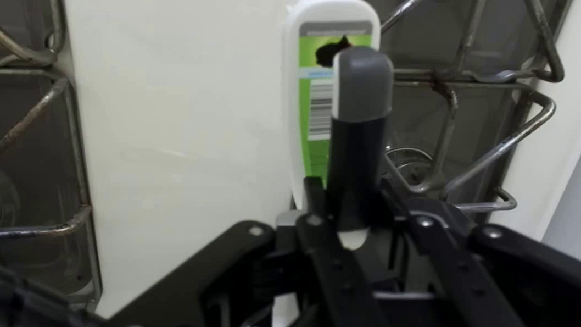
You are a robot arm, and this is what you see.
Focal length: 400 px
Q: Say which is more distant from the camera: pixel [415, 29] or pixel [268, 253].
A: pixel [415, 29]
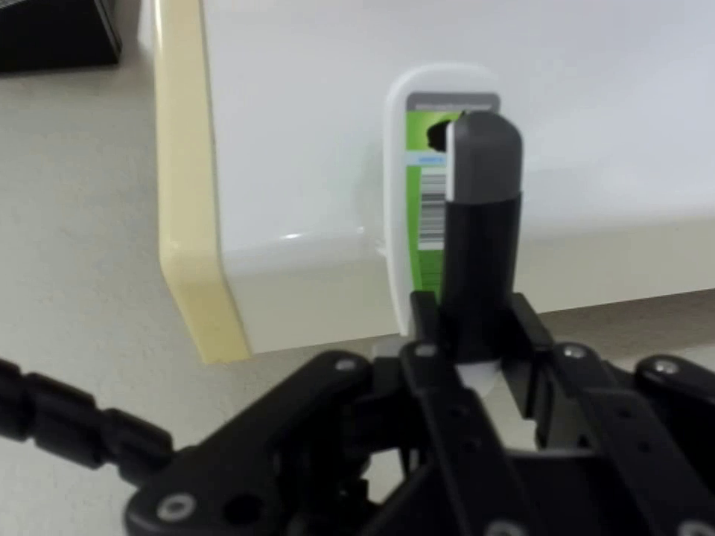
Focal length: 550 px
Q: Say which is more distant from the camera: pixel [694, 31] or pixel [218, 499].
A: pixel [694, 31]
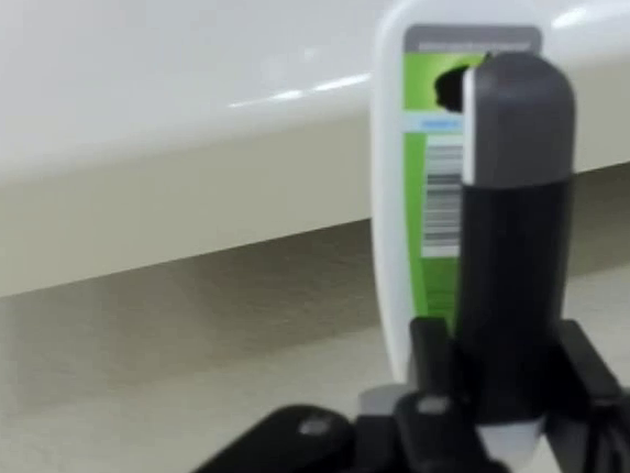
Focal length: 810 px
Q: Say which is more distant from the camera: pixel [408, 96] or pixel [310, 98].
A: pixel [310, 98]
